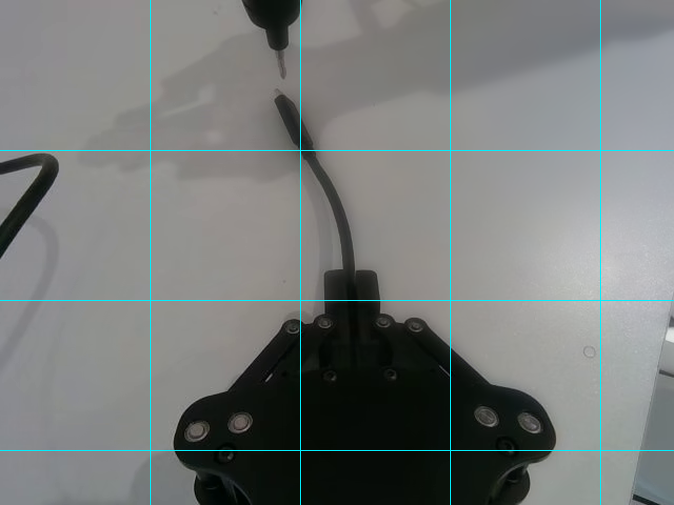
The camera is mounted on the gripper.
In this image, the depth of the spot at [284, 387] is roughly 4.5 inches.
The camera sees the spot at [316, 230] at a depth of 9.9 inches.
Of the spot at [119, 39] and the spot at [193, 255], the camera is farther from the spot at [119, 39].
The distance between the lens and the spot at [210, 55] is 12.0 inches.
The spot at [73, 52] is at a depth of 12.3 inches.
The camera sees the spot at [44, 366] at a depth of 8.6 inches.
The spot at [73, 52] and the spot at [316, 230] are 9.5 inches apart.
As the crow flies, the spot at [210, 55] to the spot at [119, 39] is 3.0 inches.
